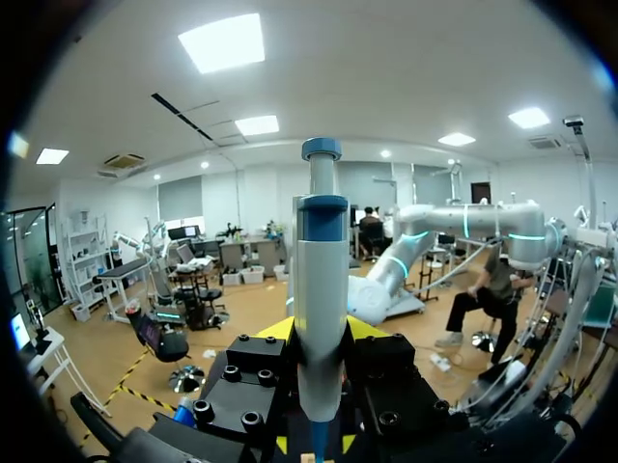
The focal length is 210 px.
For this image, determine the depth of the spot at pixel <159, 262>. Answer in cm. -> 218.7cm
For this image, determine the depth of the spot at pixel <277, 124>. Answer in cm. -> 267.8cm
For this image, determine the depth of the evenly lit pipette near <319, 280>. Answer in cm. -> 8.6cm
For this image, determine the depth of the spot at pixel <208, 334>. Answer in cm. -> 196.8cm
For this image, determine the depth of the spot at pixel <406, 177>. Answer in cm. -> 561.7cm
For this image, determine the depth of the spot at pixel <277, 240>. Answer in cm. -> 391.9cm
